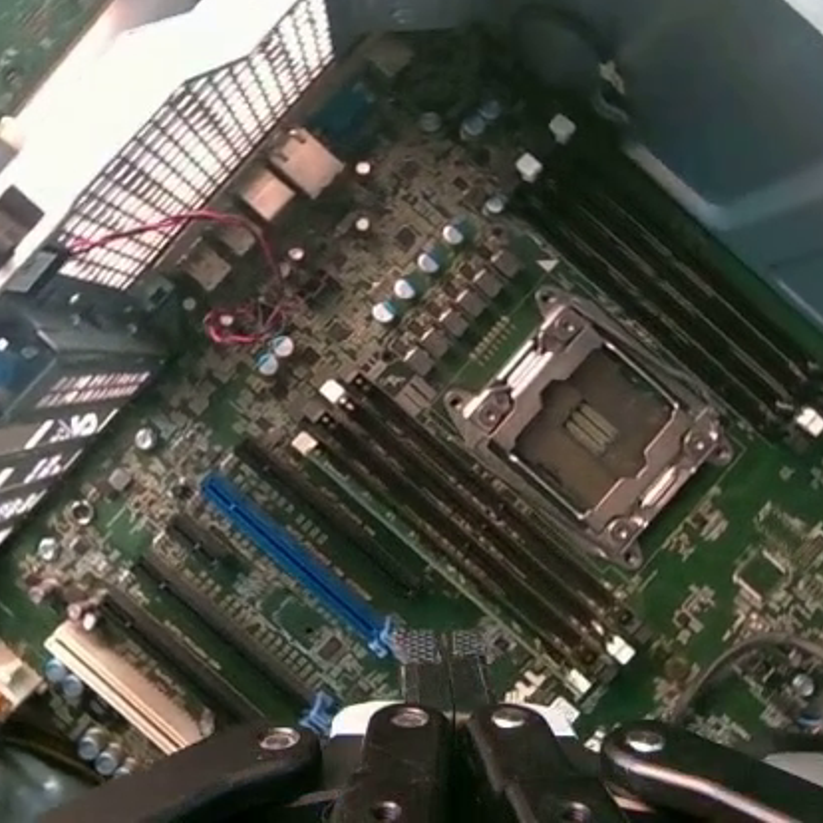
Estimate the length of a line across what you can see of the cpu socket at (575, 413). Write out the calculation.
True size ≈ 8.5 cm
Edges: (510, 360), (675, 495)
Size in pixels = √((675 - 510)² + (495 - 360)²) = 213 px
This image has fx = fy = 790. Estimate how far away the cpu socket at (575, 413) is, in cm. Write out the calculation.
Distance = focal length × true size / size in pixels = 790 × 8.5 / 213 = 31.5 cm
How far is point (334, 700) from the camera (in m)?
0.312
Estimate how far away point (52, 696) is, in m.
0.312
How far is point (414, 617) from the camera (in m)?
0.313
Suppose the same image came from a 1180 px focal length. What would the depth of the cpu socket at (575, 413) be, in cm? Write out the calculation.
Distance = focal length × true size / size in pixels = 1180 × 8.5 / 213 = 47.1 cm
